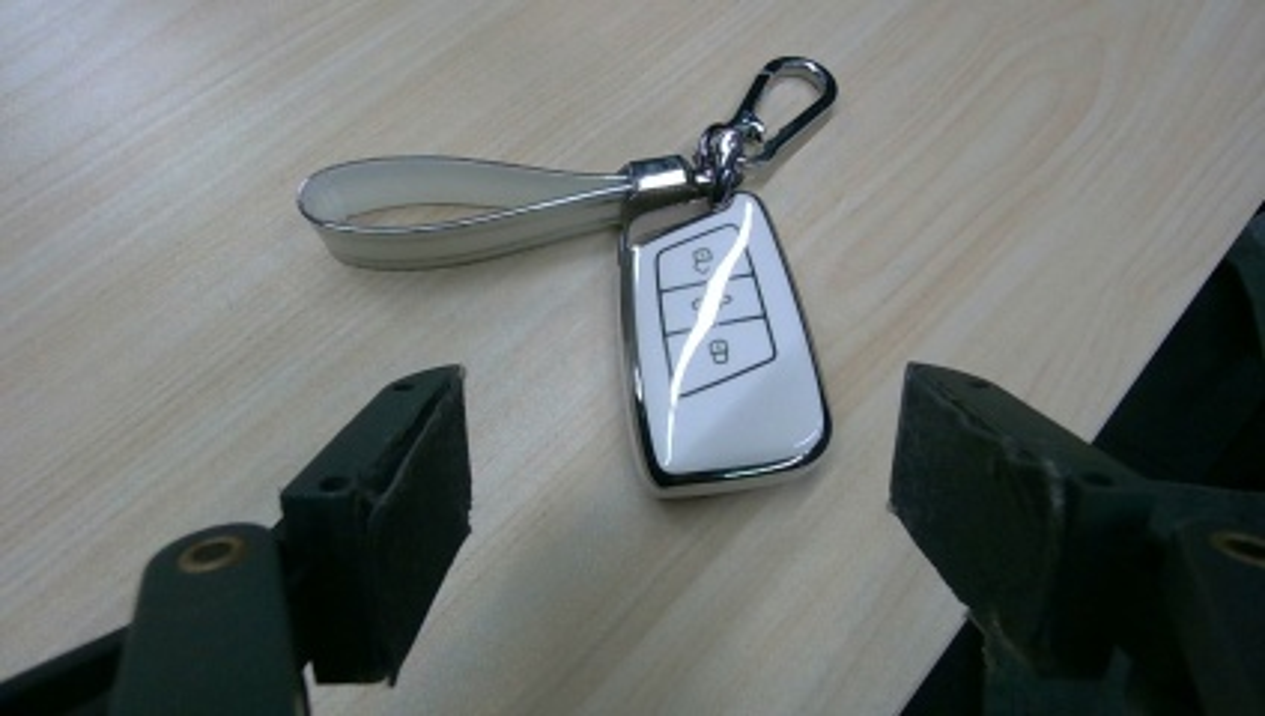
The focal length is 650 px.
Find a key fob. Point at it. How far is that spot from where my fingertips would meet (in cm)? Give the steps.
Where the fingertips would meet: at (687, 401), depth: about 11.4 cm
Key fob: at (732, 413), depth: about 12.7 cm
Forward = object depth - fingertip depth = 12.7 - 11.4 = 1.3 cm
Right of the fingertips: about 1.0 cm
Down from the fingertips: about 0.3 cm
Total distance = sqrt(forward^2 + right^2 + down^2) = sqrt(1.3^2 + 1.0^2 + 0.3^2) = 1.7 cm
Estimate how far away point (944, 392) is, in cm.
8.6
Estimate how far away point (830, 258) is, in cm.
15.9
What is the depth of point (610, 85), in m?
0.18
